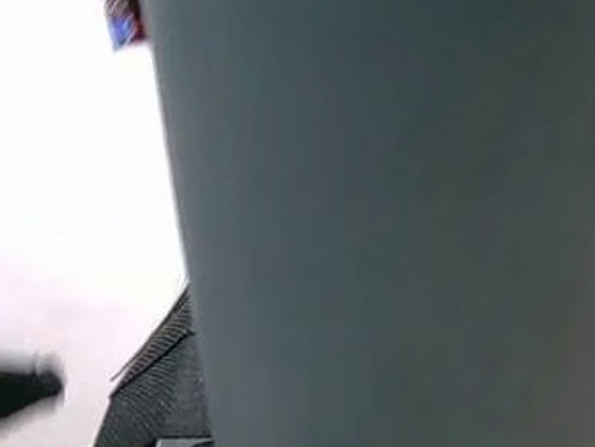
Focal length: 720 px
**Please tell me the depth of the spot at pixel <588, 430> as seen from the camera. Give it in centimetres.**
about 5.4 cm

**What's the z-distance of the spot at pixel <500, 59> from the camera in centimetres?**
about 4.6 cm

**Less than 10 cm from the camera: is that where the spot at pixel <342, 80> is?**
yes

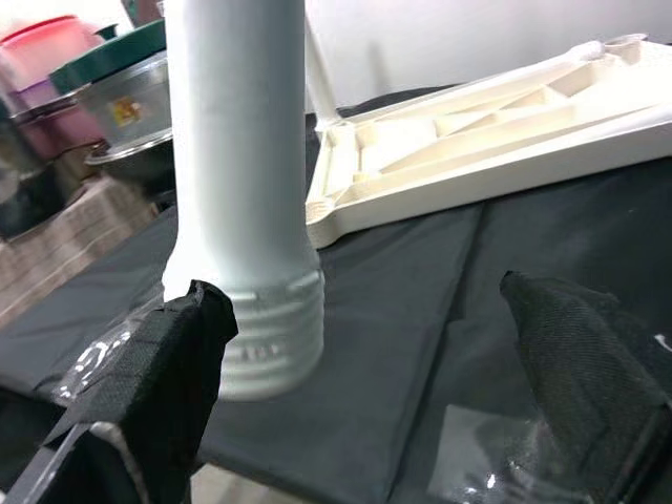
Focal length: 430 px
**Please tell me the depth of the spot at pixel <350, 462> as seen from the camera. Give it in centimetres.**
about 25.3 cm

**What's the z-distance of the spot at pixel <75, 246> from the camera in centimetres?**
about 103.9 cm

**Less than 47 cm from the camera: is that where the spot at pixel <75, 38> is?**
no

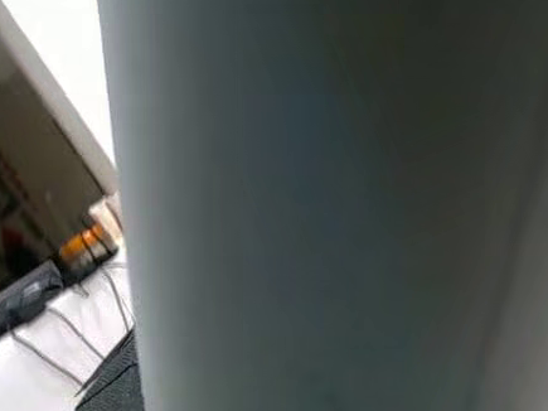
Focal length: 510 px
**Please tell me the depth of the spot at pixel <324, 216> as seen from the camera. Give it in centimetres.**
about 4.6 cm

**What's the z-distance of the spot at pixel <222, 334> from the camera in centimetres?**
about 5.3 cm

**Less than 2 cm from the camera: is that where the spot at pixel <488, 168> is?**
no

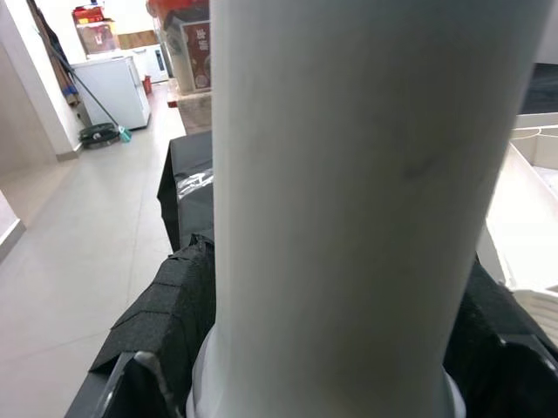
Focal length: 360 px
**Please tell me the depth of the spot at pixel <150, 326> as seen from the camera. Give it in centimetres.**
about 6.3 cm

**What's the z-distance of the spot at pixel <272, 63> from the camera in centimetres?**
about 5.1 cm

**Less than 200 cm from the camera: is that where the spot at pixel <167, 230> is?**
yes

